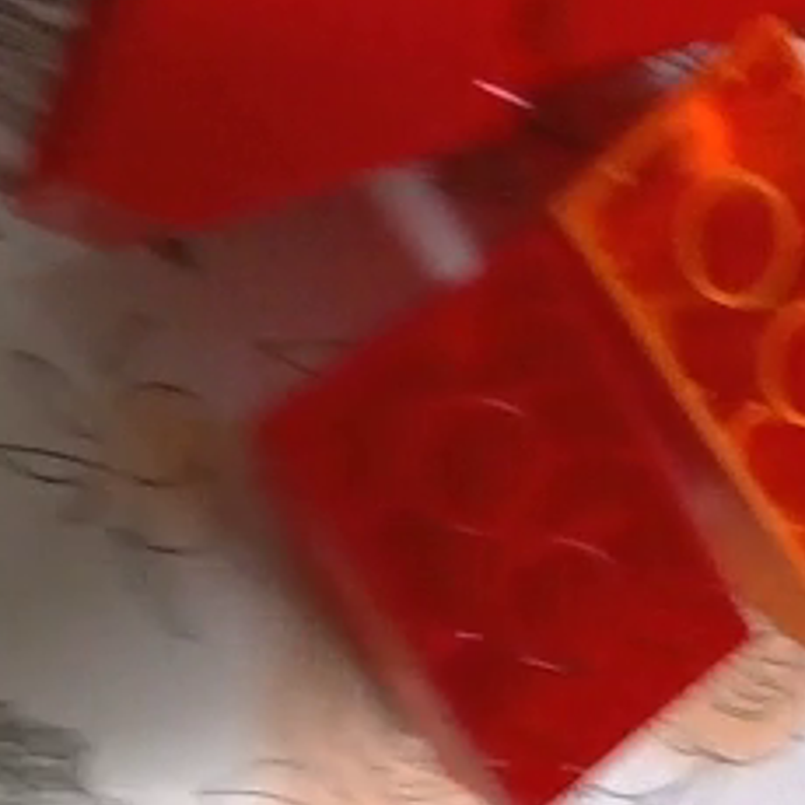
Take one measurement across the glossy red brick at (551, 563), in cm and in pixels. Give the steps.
Actual size ≈ 4.6 cm
Edge pixels: (383, 331), (660, 714)
Apparent size = sqrt((660 - 383)^2 + (714 - 331)^2) = 473 px
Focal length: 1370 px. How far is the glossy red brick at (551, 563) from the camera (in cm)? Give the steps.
Depth = focal length * actual size / apparent size = 1370 * 4.6 / 473 = 13.3 cm
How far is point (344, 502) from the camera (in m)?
0.12
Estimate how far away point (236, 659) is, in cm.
14.1
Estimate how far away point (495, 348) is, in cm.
12.5
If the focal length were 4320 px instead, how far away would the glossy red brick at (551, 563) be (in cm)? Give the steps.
Depth = focal length * actual size / apparent size = 4320 * 4.6 / 473 = 42.0 cm
